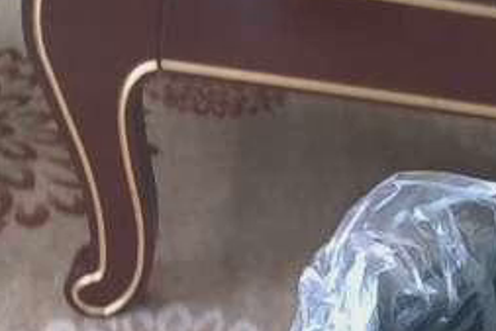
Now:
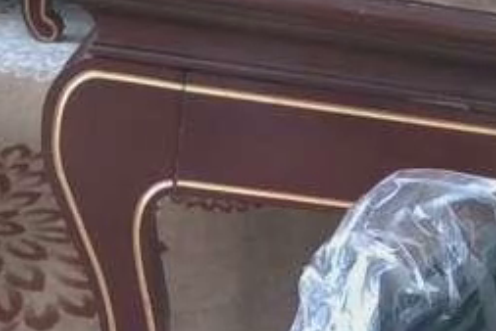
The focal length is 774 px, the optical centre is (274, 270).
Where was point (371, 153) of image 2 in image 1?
[362, 34]
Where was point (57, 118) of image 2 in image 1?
out of view
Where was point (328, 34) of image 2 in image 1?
out of view
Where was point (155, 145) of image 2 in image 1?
[139, 23]
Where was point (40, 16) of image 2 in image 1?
out of view
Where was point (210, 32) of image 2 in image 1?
out of view
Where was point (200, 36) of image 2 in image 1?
out of view
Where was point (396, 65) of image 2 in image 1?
out of view
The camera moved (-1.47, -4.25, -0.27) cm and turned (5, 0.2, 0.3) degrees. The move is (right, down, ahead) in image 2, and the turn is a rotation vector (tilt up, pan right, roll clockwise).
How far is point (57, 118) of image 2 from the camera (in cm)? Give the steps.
Same point in image 1: out of view, so can't triangulate
Depth: about 65.9 cm
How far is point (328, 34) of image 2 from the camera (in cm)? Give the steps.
Same point in image 1: out of view, so can't triangulate
Depth: about 60.2 cm
